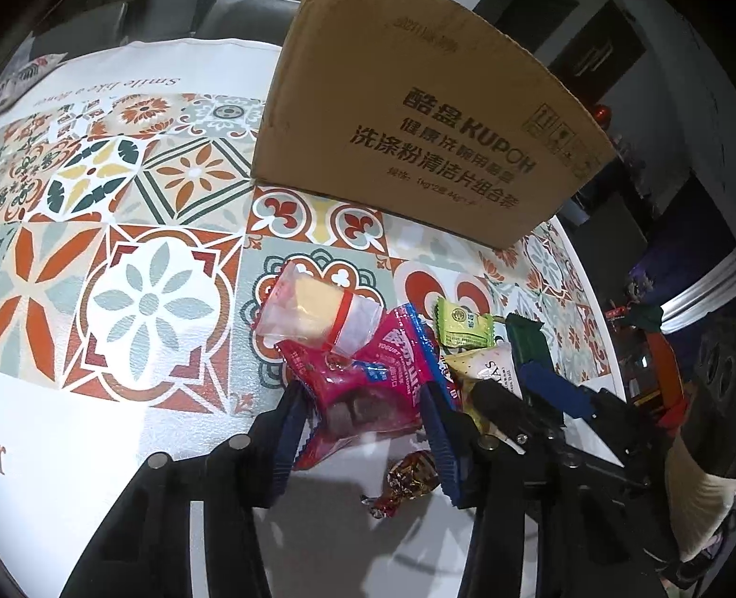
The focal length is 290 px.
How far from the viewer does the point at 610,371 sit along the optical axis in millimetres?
280

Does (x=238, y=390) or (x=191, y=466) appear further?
(x=238, y=390)

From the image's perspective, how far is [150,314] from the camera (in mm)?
109

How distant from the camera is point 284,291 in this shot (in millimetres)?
137

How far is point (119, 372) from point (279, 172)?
144mm

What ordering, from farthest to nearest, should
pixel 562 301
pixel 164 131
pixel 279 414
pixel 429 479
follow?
pixel 562 301
pixel 164 131
pixel 429 479
pixel 279 414

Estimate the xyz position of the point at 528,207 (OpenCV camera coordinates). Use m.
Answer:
(0.128, -0.075, 0.199)

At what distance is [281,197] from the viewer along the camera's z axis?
6.91 inches

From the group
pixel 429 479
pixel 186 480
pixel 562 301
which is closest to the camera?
pixel 186 480

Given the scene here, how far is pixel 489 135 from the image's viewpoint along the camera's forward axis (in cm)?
14.4

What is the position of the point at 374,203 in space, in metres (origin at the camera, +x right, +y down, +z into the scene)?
(0.005, -0.068, 0.198)

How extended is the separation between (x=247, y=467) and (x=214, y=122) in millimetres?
255

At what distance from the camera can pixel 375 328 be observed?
151 millimetres

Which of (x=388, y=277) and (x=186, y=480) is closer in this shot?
(x=186, y=480)

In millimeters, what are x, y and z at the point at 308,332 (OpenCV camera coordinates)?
(-28, 15, 133)

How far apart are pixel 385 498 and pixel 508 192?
209 mm

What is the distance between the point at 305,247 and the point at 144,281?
9.3cm

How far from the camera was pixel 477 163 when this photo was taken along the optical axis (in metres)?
0.165

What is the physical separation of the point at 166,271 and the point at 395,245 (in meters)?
0.144

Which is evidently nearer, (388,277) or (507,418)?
(507,418)

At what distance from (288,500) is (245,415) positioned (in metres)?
0.041

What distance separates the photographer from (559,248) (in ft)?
1.176

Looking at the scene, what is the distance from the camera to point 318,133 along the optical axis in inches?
5.61
